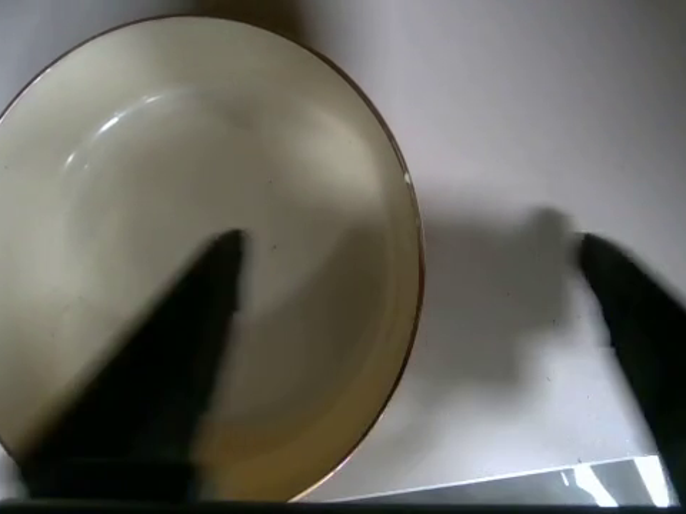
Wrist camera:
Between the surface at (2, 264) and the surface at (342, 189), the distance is 0.124 m.
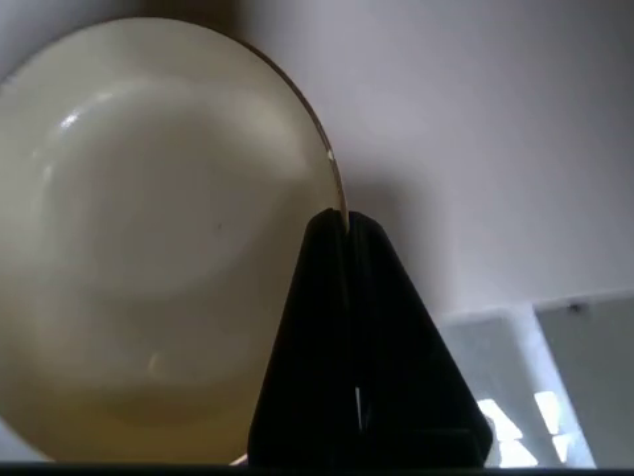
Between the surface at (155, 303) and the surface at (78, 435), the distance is 0.054 m.
